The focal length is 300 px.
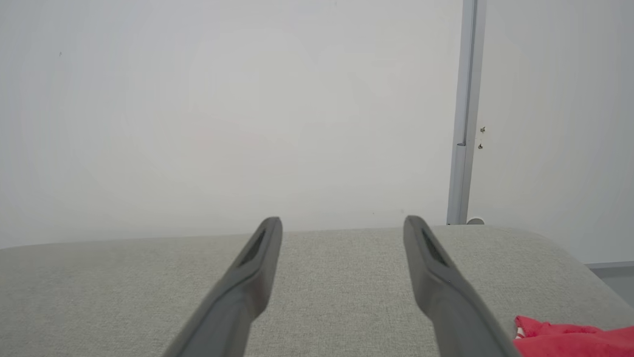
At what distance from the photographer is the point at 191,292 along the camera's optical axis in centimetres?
38.1

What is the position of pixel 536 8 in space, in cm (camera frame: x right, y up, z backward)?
(43.9, 34.1, -55.7)

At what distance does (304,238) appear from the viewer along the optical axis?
1.594 ft

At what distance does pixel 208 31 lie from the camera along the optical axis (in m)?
0.570

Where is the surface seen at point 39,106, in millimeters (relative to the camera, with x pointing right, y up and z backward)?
(-579, 151, -638)

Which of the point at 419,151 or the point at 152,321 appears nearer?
the point at 152,321

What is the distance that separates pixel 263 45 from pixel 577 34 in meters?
0.642

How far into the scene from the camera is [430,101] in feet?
1.957

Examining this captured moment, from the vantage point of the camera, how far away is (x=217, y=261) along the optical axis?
17.58 inches

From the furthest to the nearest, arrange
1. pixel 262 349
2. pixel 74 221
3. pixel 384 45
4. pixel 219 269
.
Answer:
pixel 74 221
pixel 384 45
pixel 219 269
pixel 262 349

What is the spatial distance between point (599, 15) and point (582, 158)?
30.9 cm

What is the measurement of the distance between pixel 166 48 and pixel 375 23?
1.317ft

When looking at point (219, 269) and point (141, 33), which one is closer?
point (219, 269)

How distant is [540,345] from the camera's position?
242mm

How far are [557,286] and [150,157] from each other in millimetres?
748

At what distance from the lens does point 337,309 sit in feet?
1.086

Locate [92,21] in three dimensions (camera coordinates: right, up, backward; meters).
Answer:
(-0.424, 0.297, -0.572)

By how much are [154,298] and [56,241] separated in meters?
0.577

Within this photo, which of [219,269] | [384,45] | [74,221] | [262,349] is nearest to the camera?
[262,349]

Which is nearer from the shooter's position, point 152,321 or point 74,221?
point 152,321

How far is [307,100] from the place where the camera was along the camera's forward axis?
60.8cm

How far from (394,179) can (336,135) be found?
16.5 cm

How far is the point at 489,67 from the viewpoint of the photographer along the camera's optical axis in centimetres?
59.9
